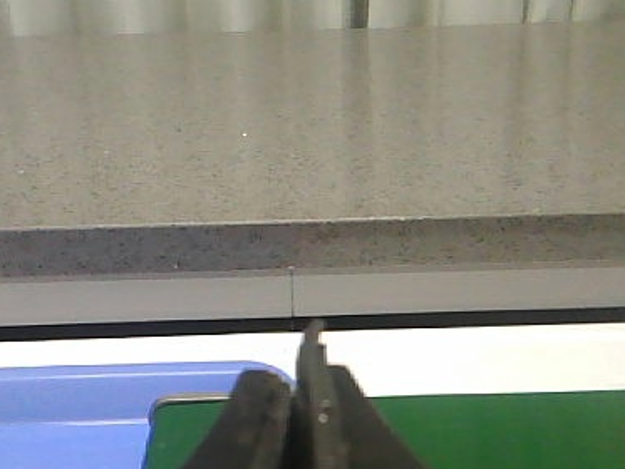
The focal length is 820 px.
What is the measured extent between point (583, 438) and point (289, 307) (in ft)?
0.88

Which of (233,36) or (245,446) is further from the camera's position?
(233,36)

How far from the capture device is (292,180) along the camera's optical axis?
2.171 feet

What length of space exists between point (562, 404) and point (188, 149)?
0.41 metres

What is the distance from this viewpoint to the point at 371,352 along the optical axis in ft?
1.99

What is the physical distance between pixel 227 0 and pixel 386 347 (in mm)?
705

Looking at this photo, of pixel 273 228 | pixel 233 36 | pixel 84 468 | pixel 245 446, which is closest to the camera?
pixel 245 446

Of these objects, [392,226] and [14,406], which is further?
[392,226]

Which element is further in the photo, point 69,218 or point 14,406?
point 69,218

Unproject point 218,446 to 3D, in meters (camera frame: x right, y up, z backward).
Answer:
(-0.011, -0.024, -0.093)

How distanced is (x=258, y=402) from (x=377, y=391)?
47.2 cm

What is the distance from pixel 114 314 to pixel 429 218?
250 millimetres

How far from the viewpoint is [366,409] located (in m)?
0.10

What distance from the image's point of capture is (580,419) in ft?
1.40

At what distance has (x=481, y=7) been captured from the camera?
1.17 meters

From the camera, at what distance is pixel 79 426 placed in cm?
53.0

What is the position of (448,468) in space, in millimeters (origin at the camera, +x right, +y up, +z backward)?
(65, -112, -398)

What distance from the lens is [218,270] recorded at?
0.61 m

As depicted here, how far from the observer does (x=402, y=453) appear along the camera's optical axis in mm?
90

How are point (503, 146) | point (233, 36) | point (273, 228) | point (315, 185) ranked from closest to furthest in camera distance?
point (273, 228) < point (315, 185) < point (503, 146) < point (233, 36)

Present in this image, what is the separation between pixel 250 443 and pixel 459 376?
503 mm

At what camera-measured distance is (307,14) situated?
1.17 metres

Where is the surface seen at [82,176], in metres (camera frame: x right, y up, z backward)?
(-0.191, 0.048, -0.679)
